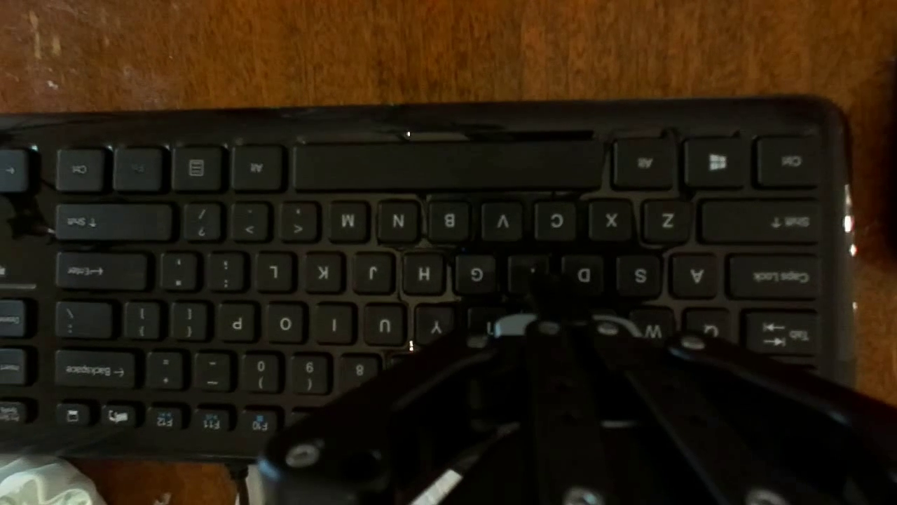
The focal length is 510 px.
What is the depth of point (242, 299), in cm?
19.6
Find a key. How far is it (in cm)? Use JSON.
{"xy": [88, 369], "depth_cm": 19.9}
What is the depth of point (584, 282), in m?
0.180
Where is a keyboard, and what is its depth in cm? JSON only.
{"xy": [250, 250], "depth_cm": 19.6}
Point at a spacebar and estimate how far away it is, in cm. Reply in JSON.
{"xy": [552, 163], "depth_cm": 18.1}
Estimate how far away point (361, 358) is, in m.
0.189
